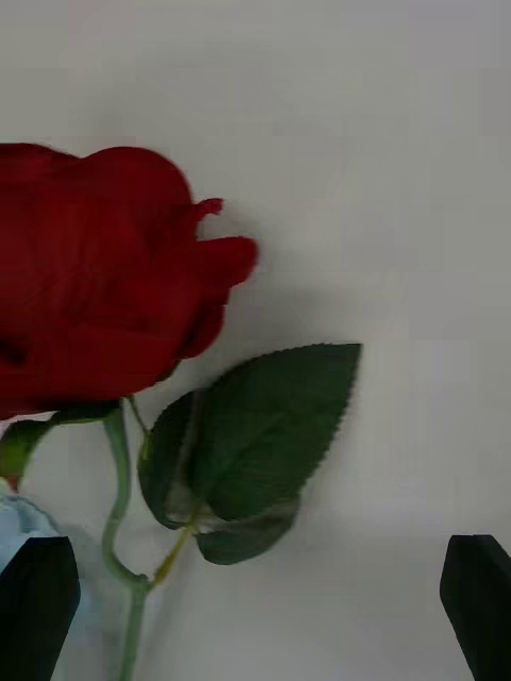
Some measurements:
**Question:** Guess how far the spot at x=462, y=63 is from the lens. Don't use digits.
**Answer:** Five inches.

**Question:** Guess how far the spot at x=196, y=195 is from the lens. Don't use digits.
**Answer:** Five inches.

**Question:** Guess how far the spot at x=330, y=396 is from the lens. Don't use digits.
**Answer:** Five inches.

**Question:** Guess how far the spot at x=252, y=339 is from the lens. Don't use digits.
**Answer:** Six inches.

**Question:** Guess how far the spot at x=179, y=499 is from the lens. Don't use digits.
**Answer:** Five inches.

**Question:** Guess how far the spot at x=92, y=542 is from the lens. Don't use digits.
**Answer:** Seven inches.

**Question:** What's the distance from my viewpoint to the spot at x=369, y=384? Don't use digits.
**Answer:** Six inches.

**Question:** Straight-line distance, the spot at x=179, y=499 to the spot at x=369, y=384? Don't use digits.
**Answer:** Three inches.

